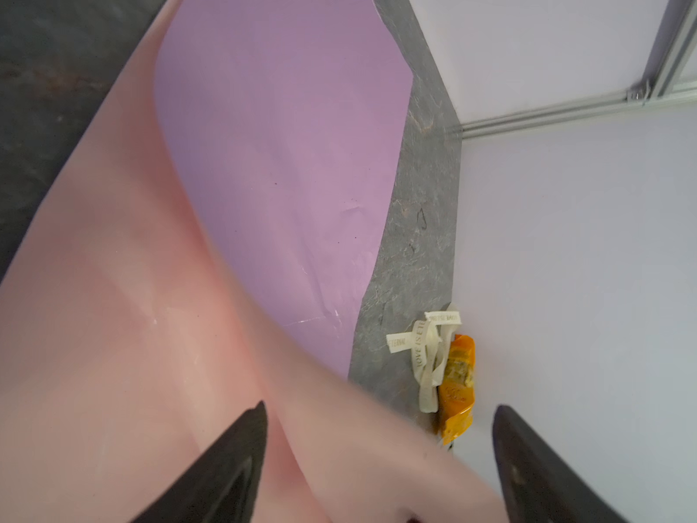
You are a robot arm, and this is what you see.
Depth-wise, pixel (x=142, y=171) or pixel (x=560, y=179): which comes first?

Pixel (x=142, y=171) is nearer.

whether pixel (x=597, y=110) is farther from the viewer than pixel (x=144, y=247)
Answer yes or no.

yes

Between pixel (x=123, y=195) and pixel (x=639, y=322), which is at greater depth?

I'd go with pixel (x=639, y=322).

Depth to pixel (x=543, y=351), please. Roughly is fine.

Pixel (x=543, y=351) sits about 631 millimeters away.

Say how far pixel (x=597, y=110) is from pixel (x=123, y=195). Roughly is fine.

About 856 millimeters apart.

